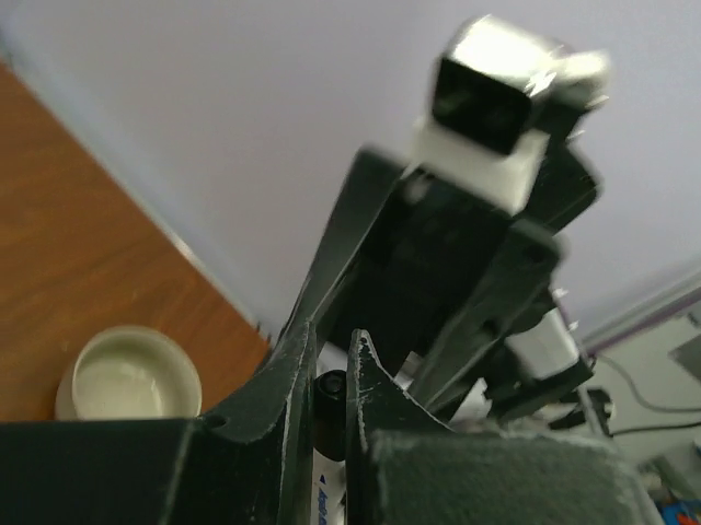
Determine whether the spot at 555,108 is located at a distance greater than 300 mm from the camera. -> No.
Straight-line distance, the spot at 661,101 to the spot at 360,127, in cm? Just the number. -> 41.3
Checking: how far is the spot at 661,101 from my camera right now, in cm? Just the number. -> 56.3
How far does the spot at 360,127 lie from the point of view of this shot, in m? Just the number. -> 0.667
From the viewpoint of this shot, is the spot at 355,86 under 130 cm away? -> Yes.
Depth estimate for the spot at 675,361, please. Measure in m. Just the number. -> 1.910
